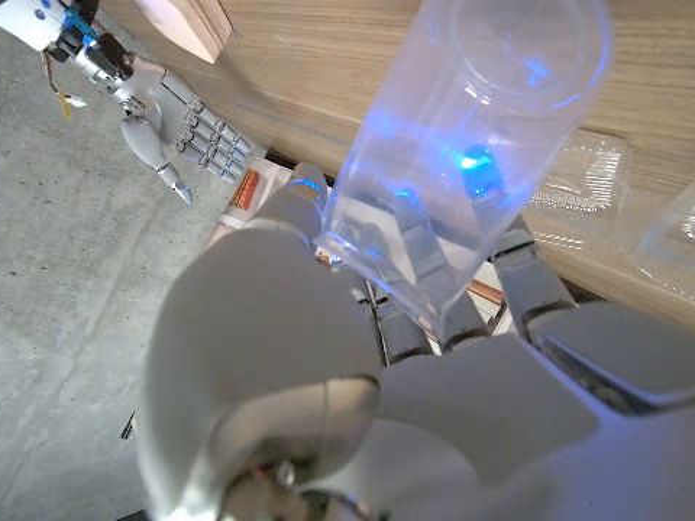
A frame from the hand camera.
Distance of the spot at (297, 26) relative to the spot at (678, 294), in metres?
0.513 metres
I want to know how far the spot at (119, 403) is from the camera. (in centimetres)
107.5 centimetres
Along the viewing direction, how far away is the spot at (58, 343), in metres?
0.849 metres
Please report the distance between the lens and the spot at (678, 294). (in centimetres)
40.0 centimetres
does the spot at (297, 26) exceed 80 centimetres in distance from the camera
No
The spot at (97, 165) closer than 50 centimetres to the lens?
No
